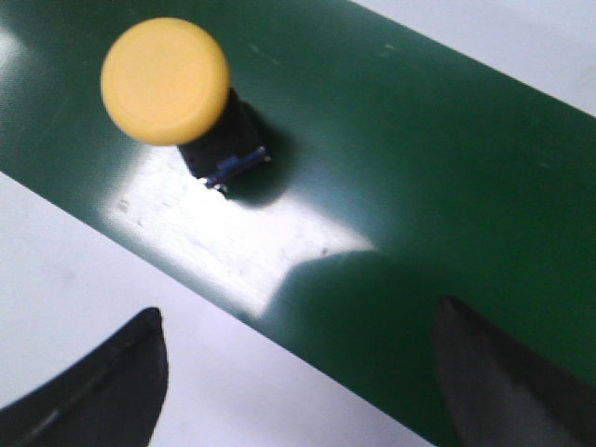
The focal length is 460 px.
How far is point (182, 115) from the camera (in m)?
0.126
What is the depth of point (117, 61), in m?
0.129
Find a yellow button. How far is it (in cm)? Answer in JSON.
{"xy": [164, 72], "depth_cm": 12.8}
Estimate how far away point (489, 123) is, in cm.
19.4
